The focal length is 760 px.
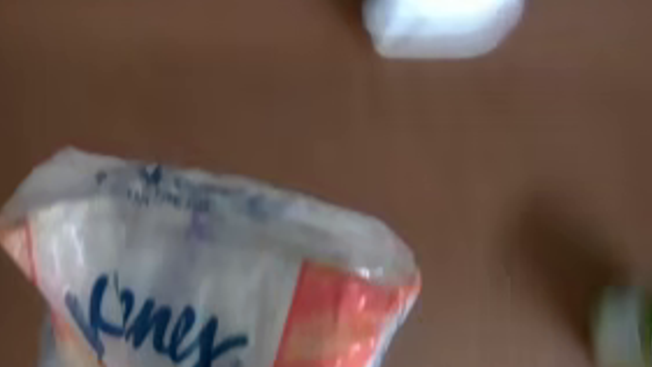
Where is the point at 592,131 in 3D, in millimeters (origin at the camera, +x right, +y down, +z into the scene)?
(183, -36, 547)

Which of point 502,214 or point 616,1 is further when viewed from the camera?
point 616,1

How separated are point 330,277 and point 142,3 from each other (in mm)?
403

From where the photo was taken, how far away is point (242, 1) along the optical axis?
486 mm

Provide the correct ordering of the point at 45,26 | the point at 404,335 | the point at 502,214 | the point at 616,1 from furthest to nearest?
the point at 616,1 → the point at 502,214 → the point at 404,335 → the point at 45,26

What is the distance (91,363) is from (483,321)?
414mm

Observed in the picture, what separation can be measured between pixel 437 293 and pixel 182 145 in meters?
0.186

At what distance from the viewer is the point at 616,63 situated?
0.564 meters

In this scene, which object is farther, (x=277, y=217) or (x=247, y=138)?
(x=247, y=138)

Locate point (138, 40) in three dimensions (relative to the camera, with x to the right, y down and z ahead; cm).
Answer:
(-11.8, -8.9, 46.0)

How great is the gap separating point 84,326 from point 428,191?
41.5 centimetres

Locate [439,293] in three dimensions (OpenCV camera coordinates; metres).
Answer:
(0.070, 0.070, 0.488)

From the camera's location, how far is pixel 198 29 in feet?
1.552

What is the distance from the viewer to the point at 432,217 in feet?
1.631

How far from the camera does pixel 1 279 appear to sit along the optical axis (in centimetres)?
40.8

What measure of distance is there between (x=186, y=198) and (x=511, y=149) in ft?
1.461

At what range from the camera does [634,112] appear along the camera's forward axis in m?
0.561

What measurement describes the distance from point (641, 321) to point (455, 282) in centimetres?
10.9

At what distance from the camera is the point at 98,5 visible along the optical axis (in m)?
0.456

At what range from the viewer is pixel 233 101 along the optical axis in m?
0.471

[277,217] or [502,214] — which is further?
[502,214]

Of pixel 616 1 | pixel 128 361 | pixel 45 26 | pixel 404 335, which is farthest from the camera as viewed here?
pixel 616 1

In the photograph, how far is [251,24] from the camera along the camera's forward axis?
485 mm
